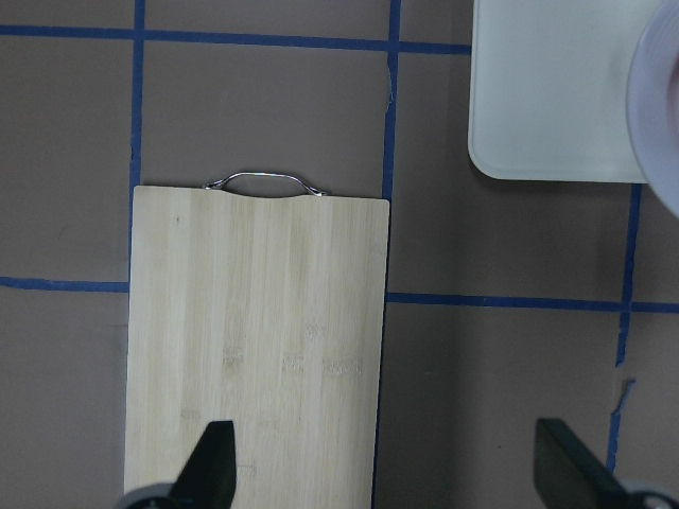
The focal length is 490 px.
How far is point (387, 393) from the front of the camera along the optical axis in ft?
1.605

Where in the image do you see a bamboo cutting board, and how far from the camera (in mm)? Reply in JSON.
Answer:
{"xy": [255, 339], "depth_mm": 475}

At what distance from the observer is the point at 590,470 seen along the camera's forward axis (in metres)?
0.116

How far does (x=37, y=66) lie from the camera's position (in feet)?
1.529

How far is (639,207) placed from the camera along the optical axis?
47.6cm

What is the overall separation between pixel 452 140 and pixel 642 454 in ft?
1.201

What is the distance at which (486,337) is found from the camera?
1.590 ft

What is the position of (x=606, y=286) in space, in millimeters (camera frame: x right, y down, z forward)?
(258, 30, 480)

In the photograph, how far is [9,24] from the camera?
0.463 m

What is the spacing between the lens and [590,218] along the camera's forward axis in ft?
1.564

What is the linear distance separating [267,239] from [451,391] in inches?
9.26

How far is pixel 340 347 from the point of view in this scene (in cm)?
47.7

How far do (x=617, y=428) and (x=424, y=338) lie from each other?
21.3cm

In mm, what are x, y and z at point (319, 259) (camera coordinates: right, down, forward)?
(-22, 3, 472)

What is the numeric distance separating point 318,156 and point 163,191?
0.151 meters
